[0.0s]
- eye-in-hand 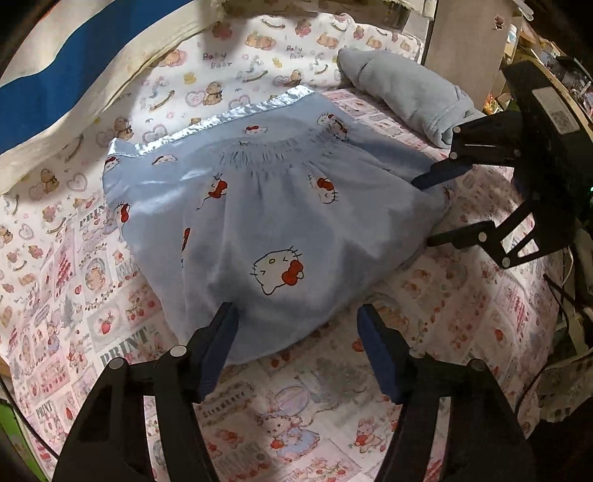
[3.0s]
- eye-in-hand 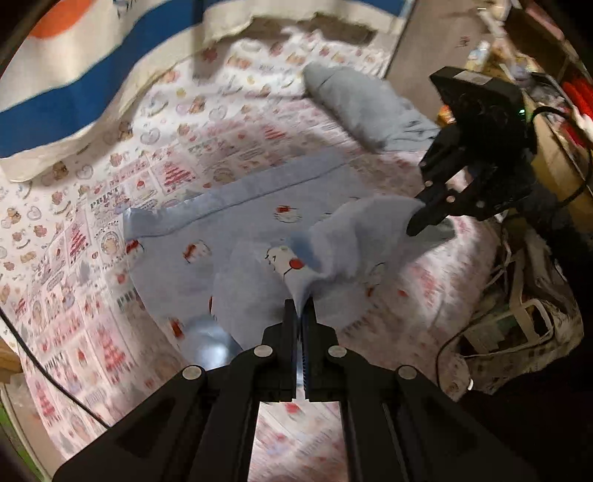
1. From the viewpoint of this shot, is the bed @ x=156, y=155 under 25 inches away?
yes
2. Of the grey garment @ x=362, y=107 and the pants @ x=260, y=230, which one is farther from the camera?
the grey garment
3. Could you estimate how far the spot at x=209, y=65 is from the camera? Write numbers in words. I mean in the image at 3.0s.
ten inches
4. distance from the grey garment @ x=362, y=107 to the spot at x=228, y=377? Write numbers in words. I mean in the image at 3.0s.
sixteen inches
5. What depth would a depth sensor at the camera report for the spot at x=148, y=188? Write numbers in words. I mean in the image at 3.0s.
nine inches
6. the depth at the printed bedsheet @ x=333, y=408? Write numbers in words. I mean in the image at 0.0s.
four inches
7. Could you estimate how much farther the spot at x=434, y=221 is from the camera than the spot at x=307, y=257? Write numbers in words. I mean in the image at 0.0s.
two inches
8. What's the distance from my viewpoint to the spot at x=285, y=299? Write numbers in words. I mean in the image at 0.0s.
four inches
